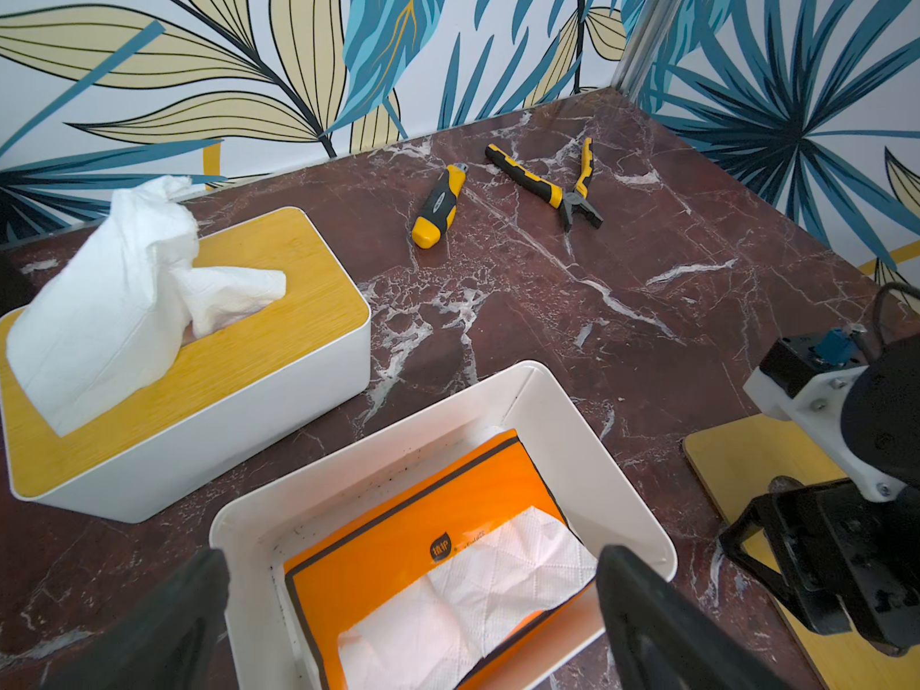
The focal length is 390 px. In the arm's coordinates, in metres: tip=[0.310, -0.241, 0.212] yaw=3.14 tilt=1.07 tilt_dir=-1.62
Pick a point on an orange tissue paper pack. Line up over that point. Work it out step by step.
Orange tissue paper pack: pixel (398, 525)
Spot straight below the gripper: (390, 594)
Gap right in the image ≈ 0.003 m
Gap up in the image ≈ 0.031 m
Image right, in the arm's axes = (cos(yaw), sin(yaw)) = (cos(3.14), sin(3.14)) = (-1.000, 0.002)
Image up, in the arm's axes = (-sin(yaw), cos(yaw)) = (-0.002, -1.000)
Move = gap right * image right + gap up * image up = 0.003 * (-1.000, 0.002) + 0.031 * (-0.002, -1.000) = (-0.003, -0.031) m
Target = tip + move = (0.310, -0.241) + (-0.003, -0.031) = (0.307, -0.272) m
Length of the move = sqrt((-0.003)^2 + (-0.031)^2) = 0.031 m
Lined up to begin with (within 0.02 m)? 0.031 >= 0.02, so no
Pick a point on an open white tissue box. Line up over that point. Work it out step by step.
Open white tissue box: pixel (564, 430)
Spot straight below the gripper: (390, 594)
Gap right in the image ≈ 0.111 m
Gap up in the image ≈ 0.087 m
Image right, in the arm's axes = (cos(yaw), sin(yaw)) = (cos(3.14), sin(3.14)) = (-1.000, 0.002)
Image up, in the arm's axes = (-sin(yaw), cos(yaw)) = (-0.002, -1.000)
Move = gap right * image right + gap up * image up = 0.111 * (-1.000, 0.002) + 0.087 * (-0.002, -1.000) = (-0.111, -0.087) m
Target = tip + move = (0.310, -0.241) + (-0.111, -0.087) = (0.199, -0.328) m
Length of the move = sqrt((-0.111)^2 + (-0.087)^2) = 0.141 m
Lined up to begin with (within 0.02 m)? 0.141 >= 0.02, so no
